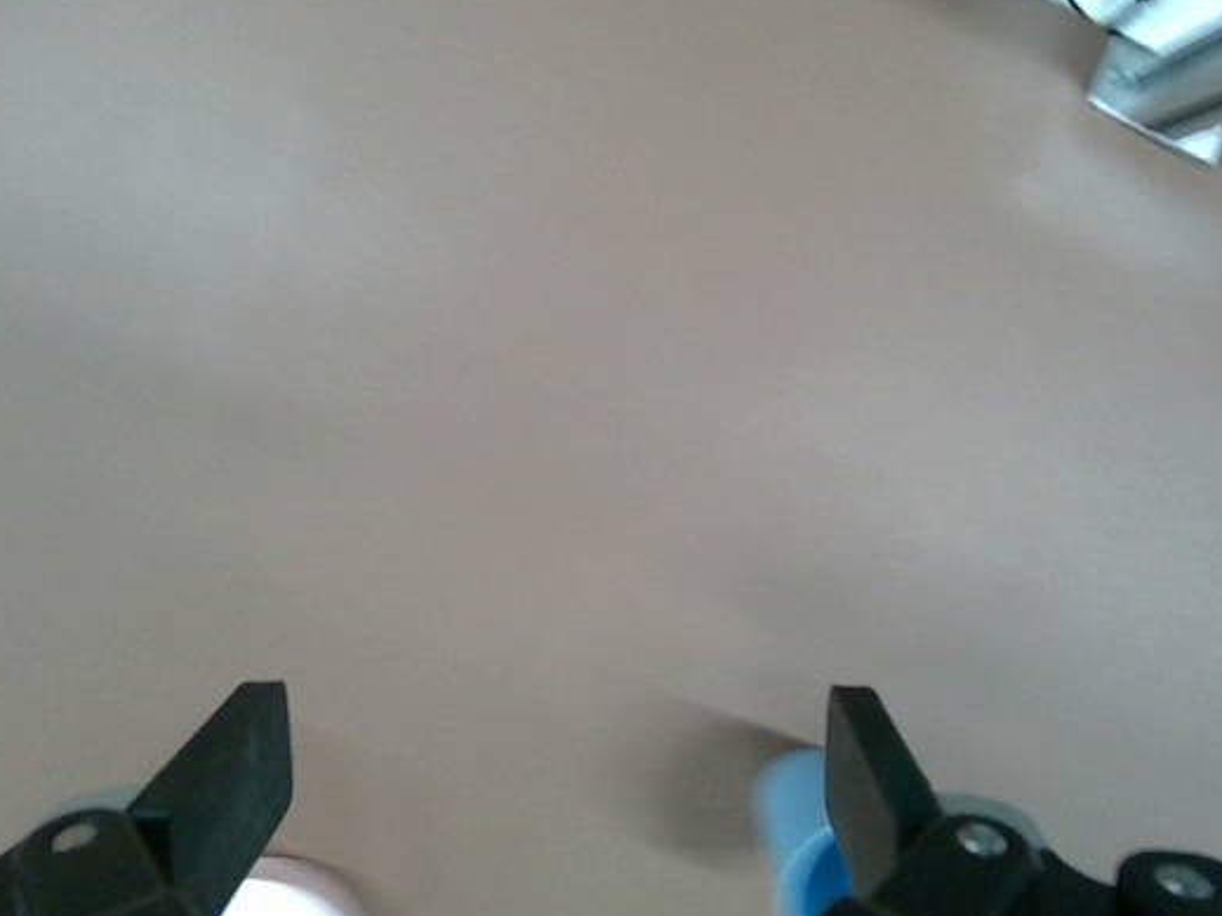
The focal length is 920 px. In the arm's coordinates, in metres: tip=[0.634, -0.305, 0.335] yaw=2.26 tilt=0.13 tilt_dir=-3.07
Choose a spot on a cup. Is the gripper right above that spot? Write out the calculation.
Cup: at (804, 839)
Spot straight below the gripper: (552, 522)
Offset right in the picture ≈ 0.107 m
Offset up in the picture ≈ -0.132 m
Picture right, in the arm's axes = (cos(yaw), sin(yaw)) = (cos(2.26), sin(2.26)) = (-0.636, 0.772)
Picture up, in the arm's axes = (-sin(yaw), cos(yaw)) = (-0.772, -0.636)
Move = offset right × picture right + offset up × picture up = 0.107 × (-0.636, 0.772) + (-0.132) × (-0.772, -0.636) = (0.034, 0.167) m
New position = tip + move = (0.634, -0.305) + (0.034, 0.167) = (0.668, -0.138) m
Length of the move = √(0.034² + 0.167²) = 0.170 m
Lined up (within 0.02 m)? 0.170 ≥ 0.02, so no
